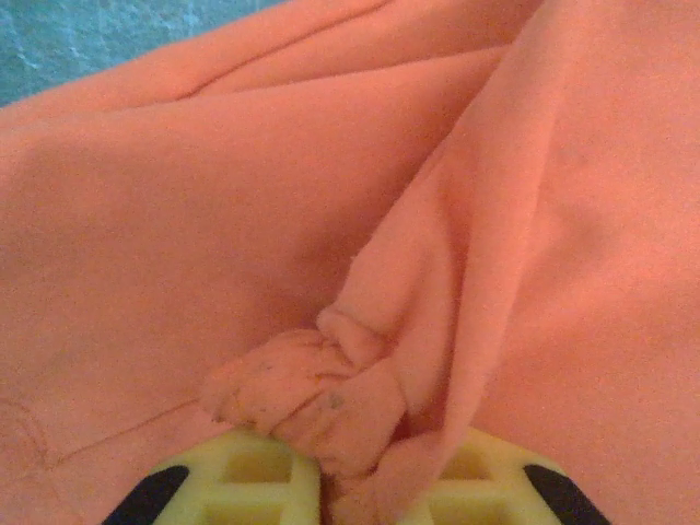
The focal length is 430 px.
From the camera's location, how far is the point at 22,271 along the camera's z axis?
0.079 metres

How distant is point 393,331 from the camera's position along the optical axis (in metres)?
0.070

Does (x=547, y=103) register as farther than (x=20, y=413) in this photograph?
No

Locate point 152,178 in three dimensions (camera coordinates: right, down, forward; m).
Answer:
(-0.036, -0.014, 0.076)

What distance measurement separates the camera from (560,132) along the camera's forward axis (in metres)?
0.079

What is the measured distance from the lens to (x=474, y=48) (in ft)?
0.260

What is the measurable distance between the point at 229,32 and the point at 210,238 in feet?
0.122

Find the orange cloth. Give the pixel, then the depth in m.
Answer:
[318,399], 0.067 m

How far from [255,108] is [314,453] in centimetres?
5.8

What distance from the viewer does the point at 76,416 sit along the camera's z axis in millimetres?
87

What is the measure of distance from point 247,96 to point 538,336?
72 millimetres

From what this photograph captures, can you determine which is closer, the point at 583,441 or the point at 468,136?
the point at 468,136

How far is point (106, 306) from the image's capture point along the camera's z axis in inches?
3.29

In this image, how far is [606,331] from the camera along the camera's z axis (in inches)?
3.49

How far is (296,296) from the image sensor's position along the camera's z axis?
0.282 ft

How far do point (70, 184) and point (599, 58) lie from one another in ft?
0.322

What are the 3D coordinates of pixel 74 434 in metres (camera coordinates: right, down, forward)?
(-0.058, 0.037, 0.088)
